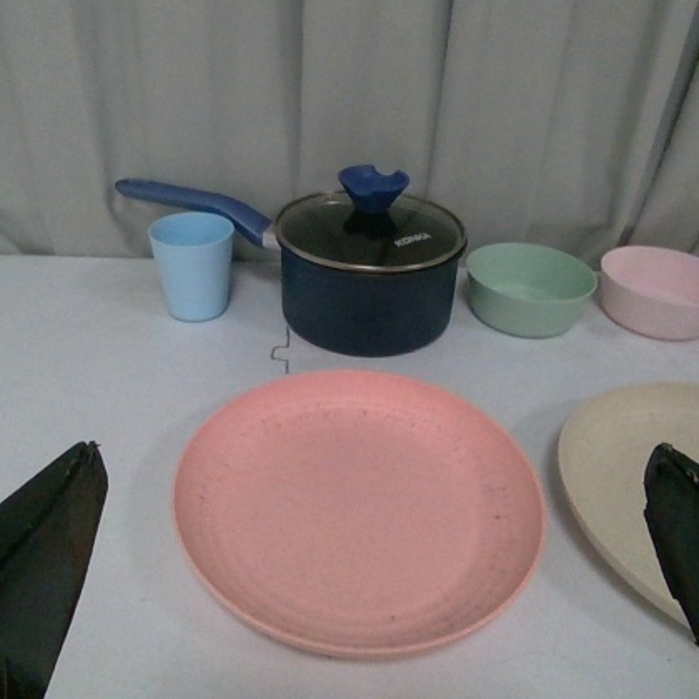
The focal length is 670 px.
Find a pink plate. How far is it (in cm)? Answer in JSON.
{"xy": [358, 505], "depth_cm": 43.2}
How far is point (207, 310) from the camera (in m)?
0.619
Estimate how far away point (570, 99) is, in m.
0.603
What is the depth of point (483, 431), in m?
0.463
